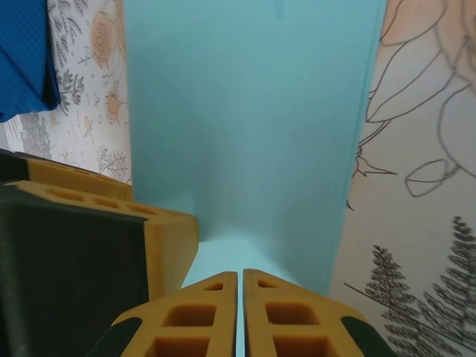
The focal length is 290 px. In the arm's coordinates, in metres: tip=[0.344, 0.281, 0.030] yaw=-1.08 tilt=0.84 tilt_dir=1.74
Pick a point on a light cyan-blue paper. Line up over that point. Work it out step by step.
Light cyan-blue paper: at (248, 89)
Where the gripper would land: (271, 267)
Offset right in the picture ≈ -0.010 m
Offset up in the picture ≈ 0.061 m
Picture right, in the arm's axes = (cos(yaw), sin(yaw)) = (cos(-1.08), sin(-1.08)) = (0.471, -0.882)
Picture up, in the arm's axes = (-sin(yaw), cos(yaw)) = (0.882, 0.471)
Move = offset right × picture right + offset up × picture up = -0.010 × (0.471, -0.882) + 0.061 × (0.882, 0.471) = (0.049, 0.038) m
New position = tip + move = (0.344, 0.281) + (0.049, 0.038) = (0.393, 0.319) m
Distance to move = √(0.049² + 0.038²) = 0.062 m
Lined up before moving (within 0.02 m)? 0.062 ≥ 0.02, so no
